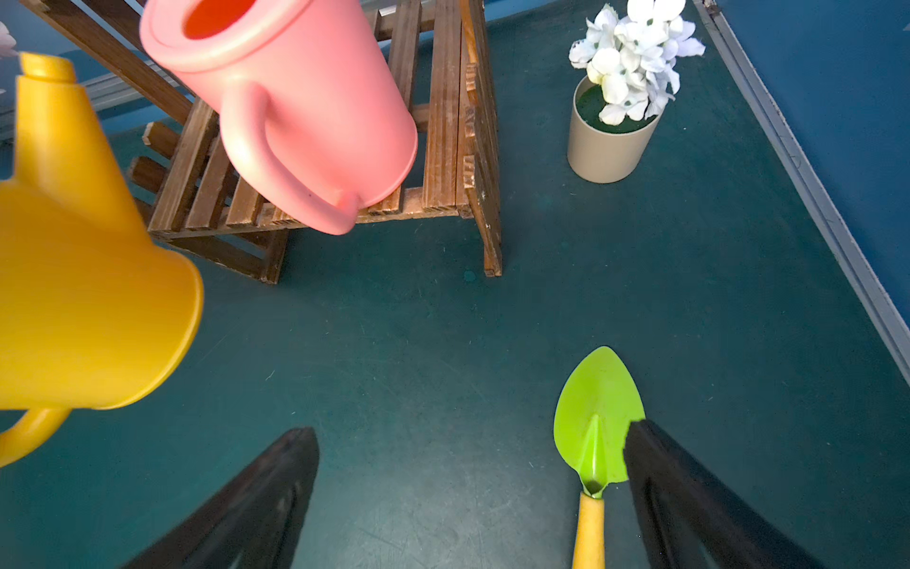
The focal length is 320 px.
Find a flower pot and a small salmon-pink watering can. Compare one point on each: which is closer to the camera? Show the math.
Flower pot: pixel (605, 155), depth ~ 32.7 cm
Small salmon-pink watering can: pixel (286, 66), depth ~ 13.8 cm
Compare the depths: 13.8 < 32.7
Answer: small salmon-pink watering can
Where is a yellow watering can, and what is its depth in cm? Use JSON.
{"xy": [102, 297], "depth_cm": 15.5}
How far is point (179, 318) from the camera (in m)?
0.184
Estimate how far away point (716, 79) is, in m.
0.385
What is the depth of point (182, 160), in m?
0.300
